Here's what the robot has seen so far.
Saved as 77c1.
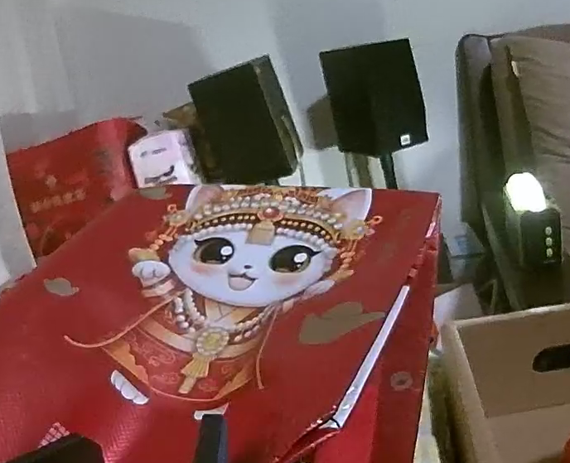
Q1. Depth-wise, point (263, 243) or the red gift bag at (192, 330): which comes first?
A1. The red gift bag at (192, 330)

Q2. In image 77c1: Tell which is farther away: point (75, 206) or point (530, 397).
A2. Point (75, 206)

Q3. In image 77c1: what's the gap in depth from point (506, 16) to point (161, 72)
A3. 17.9 cm

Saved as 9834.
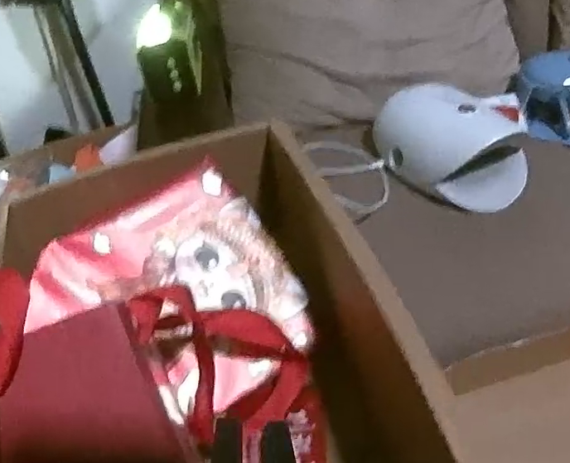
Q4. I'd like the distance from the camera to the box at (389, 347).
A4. 23.4 cm

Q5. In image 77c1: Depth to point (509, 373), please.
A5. 44.3 cm

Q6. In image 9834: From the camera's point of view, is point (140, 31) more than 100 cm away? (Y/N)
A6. N

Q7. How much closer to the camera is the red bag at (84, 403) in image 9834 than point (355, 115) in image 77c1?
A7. 85.2 cm

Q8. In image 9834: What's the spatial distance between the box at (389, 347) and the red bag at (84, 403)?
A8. 14.0 cm

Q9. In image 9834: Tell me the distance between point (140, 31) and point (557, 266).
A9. 57.3 cm

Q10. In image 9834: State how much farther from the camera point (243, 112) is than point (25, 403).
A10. 64.1 cm

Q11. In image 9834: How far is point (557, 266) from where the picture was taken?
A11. 55.8 cm

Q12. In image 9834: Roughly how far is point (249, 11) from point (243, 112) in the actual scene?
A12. 16.8 cm

